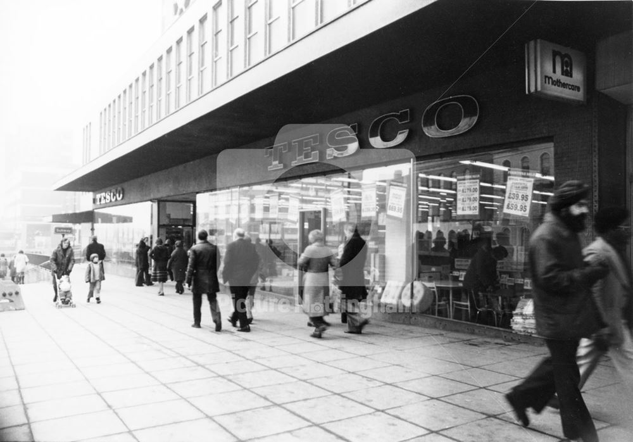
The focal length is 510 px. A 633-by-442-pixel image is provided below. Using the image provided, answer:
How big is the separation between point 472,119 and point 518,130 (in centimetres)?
87

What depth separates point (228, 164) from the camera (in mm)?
15867

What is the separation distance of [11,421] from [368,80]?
280 inches

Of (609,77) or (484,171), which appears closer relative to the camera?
(609,77)

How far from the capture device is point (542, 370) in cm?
406

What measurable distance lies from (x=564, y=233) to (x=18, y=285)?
1199 centimetres

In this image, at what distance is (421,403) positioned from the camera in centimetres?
494

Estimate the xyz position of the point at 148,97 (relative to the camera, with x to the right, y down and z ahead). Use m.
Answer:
(-6.92, -5.07, 21.00)

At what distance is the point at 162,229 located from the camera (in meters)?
21.8

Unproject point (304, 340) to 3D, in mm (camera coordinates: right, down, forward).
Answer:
(-197, 1919, 8164)

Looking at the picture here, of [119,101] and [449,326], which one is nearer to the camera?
[449,326]

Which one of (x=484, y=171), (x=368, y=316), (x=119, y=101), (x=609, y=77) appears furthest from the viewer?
(x=119, y=101)

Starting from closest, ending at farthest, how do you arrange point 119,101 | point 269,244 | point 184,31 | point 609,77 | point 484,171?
point 609,77, point 484,171, point 269,244, point 184,31, point 119,101

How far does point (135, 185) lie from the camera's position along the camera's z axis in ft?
78.6

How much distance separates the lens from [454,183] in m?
9.08

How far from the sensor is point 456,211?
9.04 meters

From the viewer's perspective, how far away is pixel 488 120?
8312mm

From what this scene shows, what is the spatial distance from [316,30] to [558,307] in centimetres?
585

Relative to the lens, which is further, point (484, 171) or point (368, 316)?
point (368, 316)

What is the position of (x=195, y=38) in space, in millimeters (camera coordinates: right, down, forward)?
(-4019, -6055, 16922)

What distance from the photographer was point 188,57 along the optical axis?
17.6 m

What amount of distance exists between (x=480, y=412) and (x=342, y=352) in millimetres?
2867

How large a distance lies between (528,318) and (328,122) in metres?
6.29
